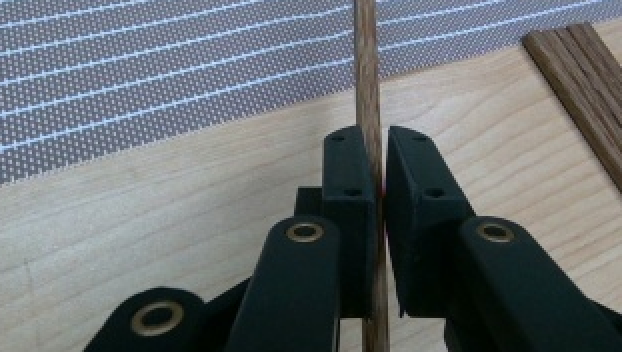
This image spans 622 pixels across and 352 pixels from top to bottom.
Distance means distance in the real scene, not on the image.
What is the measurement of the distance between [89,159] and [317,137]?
2.99 inches

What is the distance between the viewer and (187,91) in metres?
0.157

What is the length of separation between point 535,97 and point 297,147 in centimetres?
10.3

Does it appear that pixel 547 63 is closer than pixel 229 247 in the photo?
No

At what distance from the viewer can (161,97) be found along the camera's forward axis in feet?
0.508

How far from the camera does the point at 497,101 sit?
0.172 m

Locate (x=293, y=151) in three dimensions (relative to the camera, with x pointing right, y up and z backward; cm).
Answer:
(-0.6, 0.9, -15.3)

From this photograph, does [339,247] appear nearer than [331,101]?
Yes

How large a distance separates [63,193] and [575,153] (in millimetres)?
185

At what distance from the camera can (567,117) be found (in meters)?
0.173

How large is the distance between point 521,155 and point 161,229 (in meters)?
0.132

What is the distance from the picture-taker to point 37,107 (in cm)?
14.9

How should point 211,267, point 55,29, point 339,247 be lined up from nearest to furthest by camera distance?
1. point 339,247
2. point 211,267
3. point 55,29

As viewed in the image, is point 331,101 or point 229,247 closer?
point 229,247

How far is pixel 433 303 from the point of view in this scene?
0.268 ft

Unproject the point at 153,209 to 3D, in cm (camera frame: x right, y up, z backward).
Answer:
(-5.0, -1.0, -14.0)

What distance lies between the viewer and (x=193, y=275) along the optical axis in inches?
5.26

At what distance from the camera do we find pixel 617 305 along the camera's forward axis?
14.4 cm

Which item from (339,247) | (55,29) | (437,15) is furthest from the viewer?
(437,15)

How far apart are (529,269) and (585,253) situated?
109 millimetres

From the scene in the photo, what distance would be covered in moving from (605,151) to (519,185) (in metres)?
0.041

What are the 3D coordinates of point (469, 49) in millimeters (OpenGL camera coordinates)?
(68, 55, -180)

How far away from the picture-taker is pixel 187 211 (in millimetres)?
141
